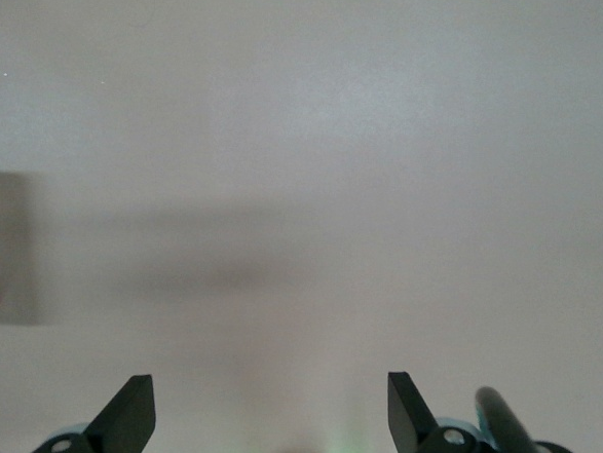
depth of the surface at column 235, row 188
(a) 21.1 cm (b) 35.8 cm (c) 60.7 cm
c
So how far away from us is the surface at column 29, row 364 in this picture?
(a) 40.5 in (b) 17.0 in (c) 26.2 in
c
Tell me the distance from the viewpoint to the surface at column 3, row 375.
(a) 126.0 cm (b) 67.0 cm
b
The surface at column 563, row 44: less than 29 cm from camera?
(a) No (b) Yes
a
